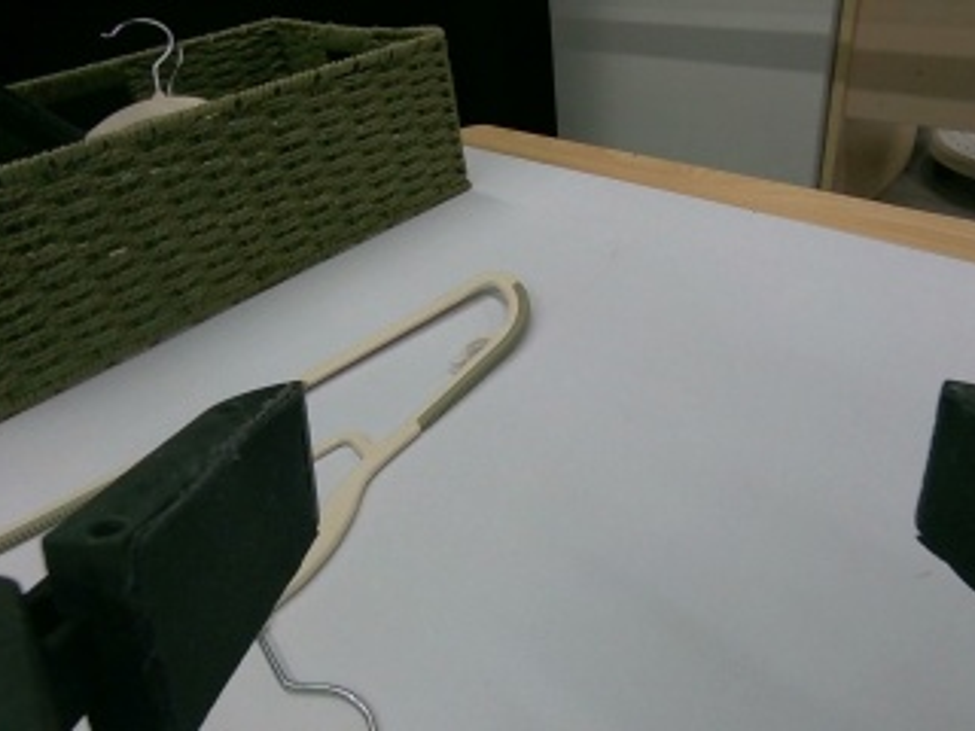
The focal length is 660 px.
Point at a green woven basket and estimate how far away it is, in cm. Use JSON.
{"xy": [92, 245], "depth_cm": 36.2}
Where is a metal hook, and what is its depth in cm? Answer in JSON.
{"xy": [156, 68], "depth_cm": 55.6}
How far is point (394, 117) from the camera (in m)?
0.47
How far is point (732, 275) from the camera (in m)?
0.39
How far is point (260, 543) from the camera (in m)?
0.08
